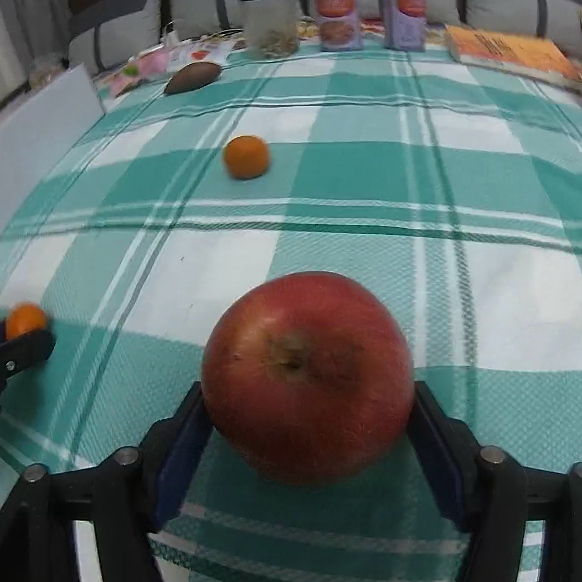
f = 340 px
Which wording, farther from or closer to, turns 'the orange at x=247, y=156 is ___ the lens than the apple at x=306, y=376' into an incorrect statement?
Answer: closer to
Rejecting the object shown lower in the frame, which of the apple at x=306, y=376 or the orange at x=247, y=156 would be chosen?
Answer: the orange
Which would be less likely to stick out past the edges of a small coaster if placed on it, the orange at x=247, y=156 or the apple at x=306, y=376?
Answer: the orange
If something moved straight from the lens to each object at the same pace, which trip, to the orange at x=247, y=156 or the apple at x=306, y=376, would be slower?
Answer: the orange
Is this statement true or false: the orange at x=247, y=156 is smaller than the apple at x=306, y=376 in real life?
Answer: true
